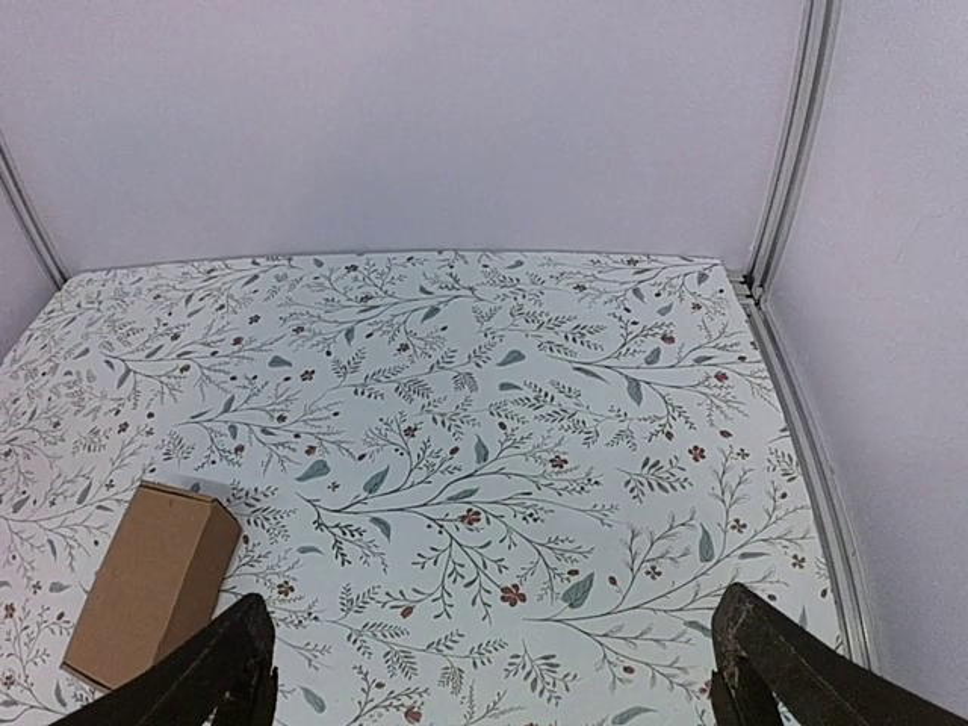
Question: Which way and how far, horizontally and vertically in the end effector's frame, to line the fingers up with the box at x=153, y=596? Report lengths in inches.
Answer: Left: 9.8 in and down: 7.9 in

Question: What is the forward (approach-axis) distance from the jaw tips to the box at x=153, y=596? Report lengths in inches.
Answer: ~5.5 in

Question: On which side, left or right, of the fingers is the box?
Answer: Left

